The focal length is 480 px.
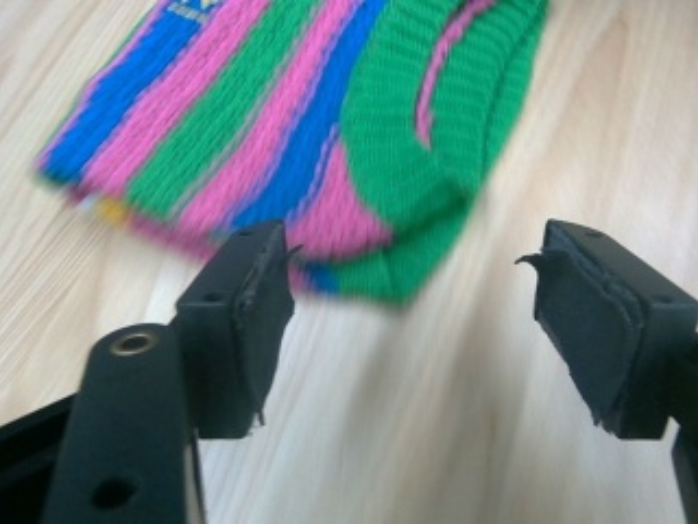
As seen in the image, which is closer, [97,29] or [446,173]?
[446,173]

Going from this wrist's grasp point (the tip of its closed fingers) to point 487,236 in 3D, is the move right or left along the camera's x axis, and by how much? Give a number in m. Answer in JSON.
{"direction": "right", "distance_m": 0.025}

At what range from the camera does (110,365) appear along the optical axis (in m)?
0.069

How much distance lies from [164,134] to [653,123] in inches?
6.44

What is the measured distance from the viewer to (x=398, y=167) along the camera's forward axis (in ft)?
0.488

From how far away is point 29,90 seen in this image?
0.204 meters

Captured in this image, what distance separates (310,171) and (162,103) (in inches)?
2.57

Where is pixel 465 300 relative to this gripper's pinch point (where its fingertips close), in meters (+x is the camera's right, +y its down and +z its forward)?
(0.016, 0.009, 0.024)

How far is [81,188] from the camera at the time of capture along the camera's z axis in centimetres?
17.1

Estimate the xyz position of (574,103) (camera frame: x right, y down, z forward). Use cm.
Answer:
(7.5, -5.3, 15.3)

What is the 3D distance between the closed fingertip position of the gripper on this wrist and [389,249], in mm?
32

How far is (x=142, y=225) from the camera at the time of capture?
0.535ft

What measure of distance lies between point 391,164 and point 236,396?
0.093 metres

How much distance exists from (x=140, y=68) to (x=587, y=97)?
0.532ft

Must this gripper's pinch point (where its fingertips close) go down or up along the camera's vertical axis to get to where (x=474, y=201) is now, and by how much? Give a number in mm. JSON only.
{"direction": "up", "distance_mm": 21}

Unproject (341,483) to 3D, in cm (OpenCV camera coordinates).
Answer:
(-0.2, 5.7, 12.2)

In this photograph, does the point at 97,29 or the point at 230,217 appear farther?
the point at 97,29

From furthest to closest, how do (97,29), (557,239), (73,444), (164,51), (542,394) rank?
(97,29) → (164,51) → (542,394) → (557,239) → (73,444)

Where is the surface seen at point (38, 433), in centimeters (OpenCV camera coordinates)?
(-4.4, 2.4, 6.9)

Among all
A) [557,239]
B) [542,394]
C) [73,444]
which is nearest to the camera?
[73,444]

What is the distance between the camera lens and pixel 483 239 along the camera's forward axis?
14.1 cm

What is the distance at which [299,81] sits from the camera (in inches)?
6.61

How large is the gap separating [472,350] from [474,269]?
2.4cm

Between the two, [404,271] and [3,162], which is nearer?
[404,271]

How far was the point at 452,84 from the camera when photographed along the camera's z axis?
159mm

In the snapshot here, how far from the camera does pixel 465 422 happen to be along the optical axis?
123 millimetres

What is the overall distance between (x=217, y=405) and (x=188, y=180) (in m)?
0.101
